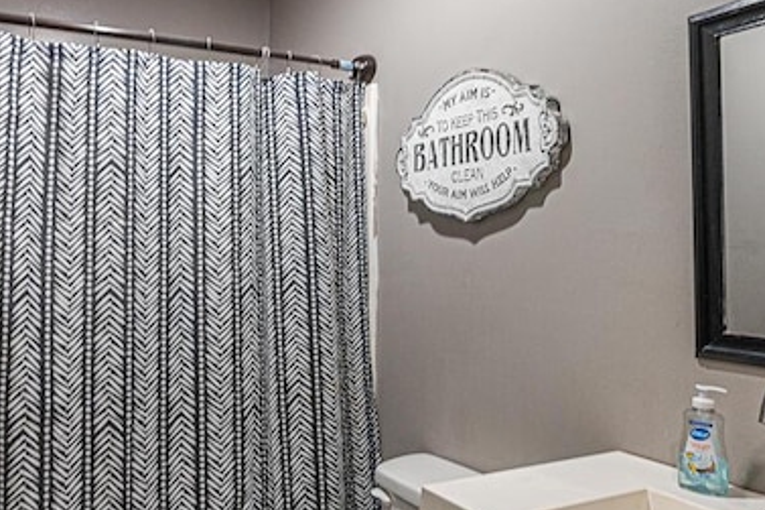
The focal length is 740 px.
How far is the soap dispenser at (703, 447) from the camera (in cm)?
120.7
